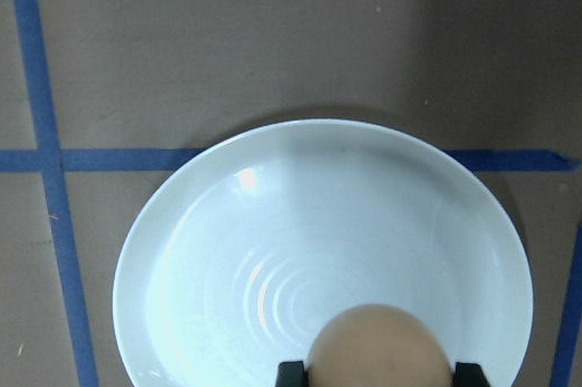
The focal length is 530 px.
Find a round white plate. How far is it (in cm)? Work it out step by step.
Pixel: (245, 268)
Edge pixels: (114, 313), (517, 236)
Span in the image = sqrt((517 - 114)^2 + (313 - 236)^2) = 410 px
Real span ≈ 17.6 cm
Distance from the camera = focal length * real span / span in the image = 530 * 17.6 / 410 = 22.8 cm
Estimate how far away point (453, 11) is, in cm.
20.9
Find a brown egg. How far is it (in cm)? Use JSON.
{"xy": [378, 385], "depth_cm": 13.4}
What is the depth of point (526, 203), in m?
0.235
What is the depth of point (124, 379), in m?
0.265
